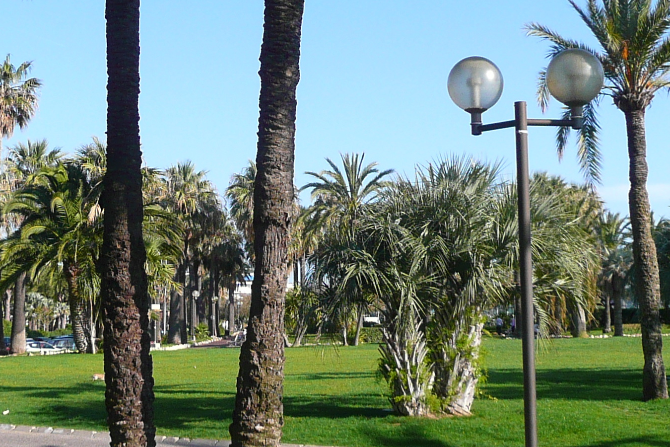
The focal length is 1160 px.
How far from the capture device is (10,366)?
3930 cm

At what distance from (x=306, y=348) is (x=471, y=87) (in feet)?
171

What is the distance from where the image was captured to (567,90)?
8478mm

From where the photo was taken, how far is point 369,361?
42.1m

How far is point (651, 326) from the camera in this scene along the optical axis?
879 inches

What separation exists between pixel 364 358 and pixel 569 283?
25.7 m

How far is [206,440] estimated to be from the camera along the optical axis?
19193mm

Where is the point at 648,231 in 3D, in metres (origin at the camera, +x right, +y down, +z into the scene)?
(5.91, 0.13, 22.49)

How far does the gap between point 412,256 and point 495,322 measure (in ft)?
9.39

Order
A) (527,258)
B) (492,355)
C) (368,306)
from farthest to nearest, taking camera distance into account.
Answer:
(492,355) → (368,306) → (527,258)

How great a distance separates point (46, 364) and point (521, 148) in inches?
1341

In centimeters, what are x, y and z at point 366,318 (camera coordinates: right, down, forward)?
(50, 158, 1973)

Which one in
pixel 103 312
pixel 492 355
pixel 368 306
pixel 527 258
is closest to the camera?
pixel 527 258

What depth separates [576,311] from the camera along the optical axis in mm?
23635

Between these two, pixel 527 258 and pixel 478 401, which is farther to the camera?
pixel 478 401

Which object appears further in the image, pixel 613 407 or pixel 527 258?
pixel 613 407

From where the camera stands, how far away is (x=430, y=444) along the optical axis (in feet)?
58.5

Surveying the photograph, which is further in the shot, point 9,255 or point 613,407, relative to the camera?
point 9,255

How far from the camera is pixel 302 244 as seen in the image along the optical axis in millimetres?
38308

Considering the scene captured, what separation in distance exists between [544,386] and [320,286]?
8460 millimetres

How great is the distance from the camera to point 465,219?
64.7 feet

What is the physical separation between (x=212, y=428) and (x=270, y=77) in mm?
10840

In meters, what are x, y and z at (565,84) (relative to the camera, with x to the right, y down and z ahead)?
(1.66, -1.01, 8.47)
